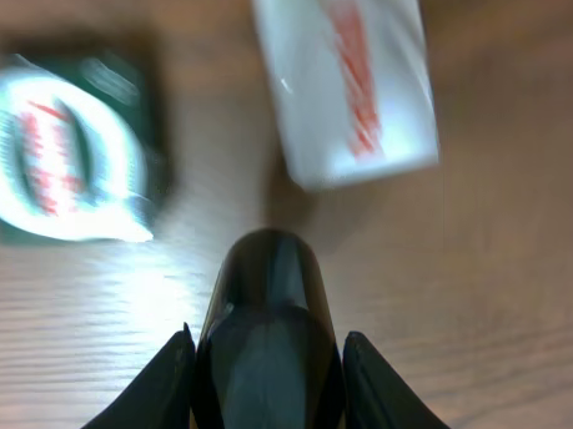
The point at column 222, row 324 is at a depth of 87 millimetres.
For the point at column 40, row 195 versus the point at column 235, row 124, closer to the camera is the point at column 40, row 195.
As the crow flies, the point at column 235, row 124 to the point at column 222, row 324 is 94 millimetres.
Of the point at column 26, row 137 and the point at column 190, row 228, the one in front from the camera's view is the point at column 26, row 137.
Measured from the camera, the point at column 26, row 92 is 128 millimetres away.
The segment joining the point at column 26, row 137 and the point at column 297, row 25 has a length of 96 millimetres.
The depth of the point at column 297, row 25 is 122 millimetres.
